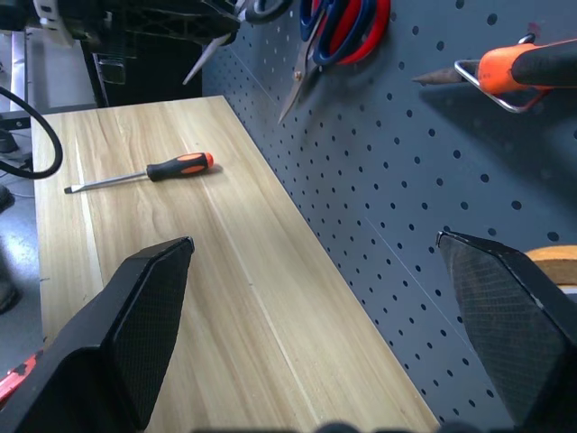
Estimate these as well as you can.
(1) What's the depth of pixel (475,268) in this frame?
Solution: about 8.6 centimetres
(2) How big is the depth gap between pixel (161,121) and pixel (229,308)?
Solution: about 19.4 centimetres
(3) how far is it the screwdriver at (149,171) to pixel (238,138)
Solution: about 14.7 centimetres
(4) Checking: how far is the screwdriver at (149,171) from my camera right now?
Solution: about 43.8 centimetres
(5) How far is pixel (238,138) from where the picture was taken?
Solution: about 52.8 centimetres
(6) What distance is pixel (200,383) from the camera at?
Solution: about 28.9 centimetres
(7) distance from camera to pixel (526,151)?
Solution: about 19.0 centimetres
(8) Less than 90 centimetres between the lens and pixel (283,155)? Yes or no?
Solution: yes
